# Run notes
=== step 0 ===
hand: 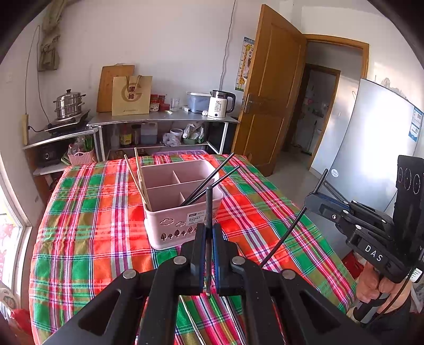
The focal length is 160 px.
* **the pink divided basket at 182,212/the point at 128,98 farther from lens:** The point at 128,98.
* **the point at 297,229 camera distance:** 40.0 cm.
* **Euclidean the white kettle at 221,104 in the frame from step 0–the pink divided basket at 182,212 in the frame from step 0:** 112.2 cm.
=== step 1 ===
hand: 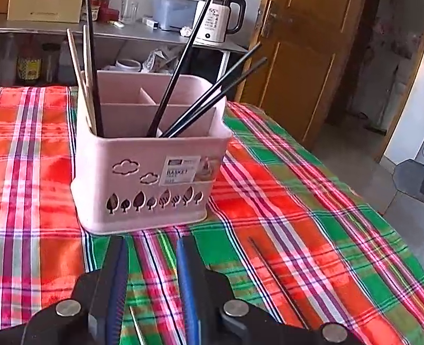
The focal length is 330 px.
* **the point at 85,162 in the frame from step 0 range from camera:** 94.1 cm.
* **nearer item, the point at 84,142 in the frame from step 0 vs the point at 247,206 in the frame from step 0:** The point at 247,206 in the frame from step 0.
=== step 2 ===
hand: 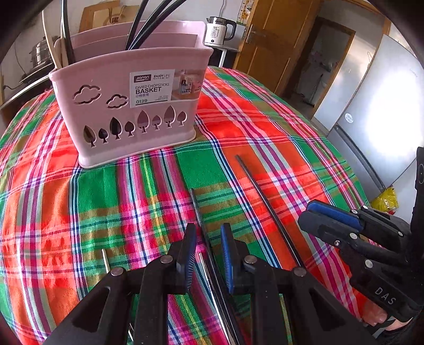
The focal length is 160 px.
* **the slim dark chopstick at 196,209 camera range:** 13.7 cm.
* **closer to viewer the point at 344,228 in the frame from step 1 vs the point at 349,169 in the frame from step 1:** The point at 344,228 in the frame from step 1.
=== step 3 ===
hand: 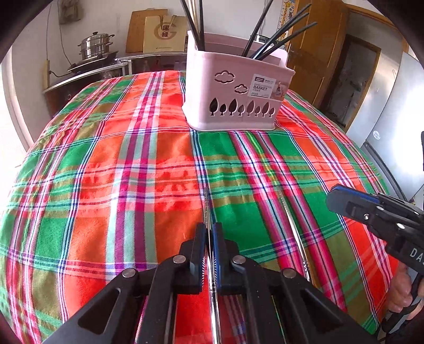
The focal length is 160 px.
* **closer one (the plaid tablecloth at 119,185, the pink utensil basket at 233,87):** The plaid tablecloth.
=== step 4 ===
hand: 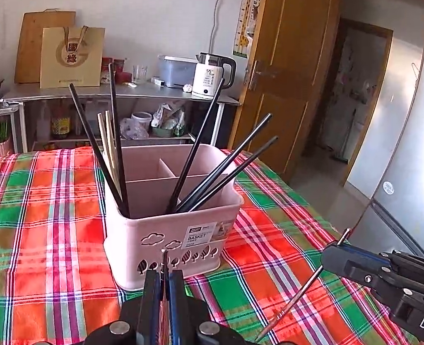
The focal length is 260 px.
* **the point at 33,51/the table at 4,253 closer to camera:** The table at 4,253.
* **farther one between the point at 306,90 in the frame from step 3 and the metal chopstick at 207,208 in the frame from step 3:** The point at 306,90 in the frame from step 3.
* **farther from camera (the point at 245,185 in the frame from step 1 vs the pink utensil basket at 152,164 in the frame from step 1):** The point at 245,185 in the frame from step 1.
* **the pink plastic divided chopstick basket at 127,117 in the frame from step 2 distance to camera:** 12.5 cm.
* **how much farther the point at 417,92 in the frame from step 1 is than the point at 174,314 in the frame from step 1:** 213.6 cm.
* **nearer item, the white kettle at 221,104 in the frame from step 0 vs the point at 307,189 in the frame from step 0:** The white kettle at 221,104 in the frame from step 0.
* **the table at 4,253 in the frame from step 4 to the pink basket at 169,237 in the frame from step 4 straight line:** 22.9 cm.
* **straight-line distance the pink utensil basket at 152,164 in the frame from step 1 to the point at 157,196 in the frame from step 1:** 4.2 cm.
